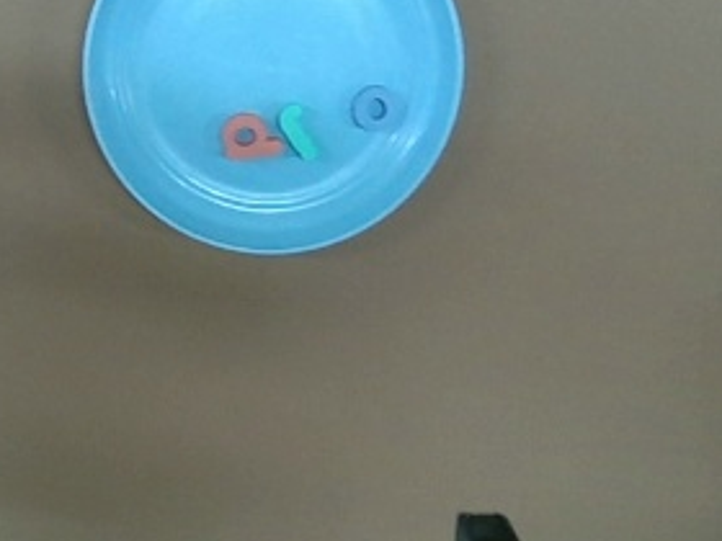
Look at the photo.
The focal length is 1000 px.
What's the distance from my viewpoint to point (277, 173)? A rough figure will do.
It's about 547mm away.
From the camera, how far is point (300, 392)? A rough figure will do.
The camera is 605mm from point (300, 392).
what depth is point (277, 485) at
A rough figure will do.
Approximately 624mm.
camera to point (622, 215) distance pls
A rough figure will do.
Looks like 602mm.
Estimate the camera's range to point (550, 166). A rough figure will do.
I'd estimate 584mm.
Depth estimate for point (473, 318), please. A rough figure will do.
About 608mm from the camera.
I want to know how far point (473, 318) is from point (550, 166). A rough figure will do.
I'd say 100mm.
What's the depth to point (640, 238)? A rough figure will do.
About 609mm.
